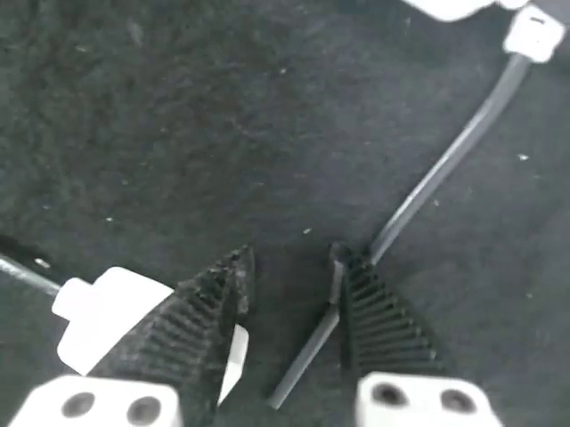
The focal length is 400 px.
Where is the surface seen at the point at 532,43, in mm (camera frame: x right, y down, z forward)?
(61, -40, 98)

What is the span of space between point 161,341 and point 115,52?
7.1 cm

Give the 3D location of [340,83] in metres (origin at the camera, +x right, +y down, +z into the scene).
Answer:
(0.015, -0.032, 0.103)

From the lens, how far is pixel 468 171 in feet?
0.360

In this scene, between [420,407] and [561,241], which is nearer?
[420,407]

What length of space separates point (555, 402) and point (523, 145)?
0.306ft

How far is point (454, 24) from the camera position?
97 millimetres

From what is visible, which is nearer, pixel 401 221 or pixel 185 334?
pixel 185 334

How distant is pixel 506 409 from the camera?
13.9 centimetres

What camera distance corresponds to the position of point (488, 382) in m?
0.135

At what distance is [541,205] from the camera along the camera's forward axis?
112 millimetres

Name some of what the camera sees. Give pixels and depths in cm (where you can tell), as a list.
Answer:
- white plug [102, 311]: 13.0 cm
- black cable [445, 170]

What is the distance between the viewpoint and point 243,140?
109 mm

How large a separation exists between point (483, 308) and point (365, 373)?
0.062m

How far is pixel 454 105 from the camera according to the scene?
0.103 meters

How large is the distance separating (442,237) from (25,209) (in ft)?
0.400

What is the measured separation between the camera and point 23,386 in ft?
0.477

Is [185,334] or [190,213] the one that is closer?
[185,334]
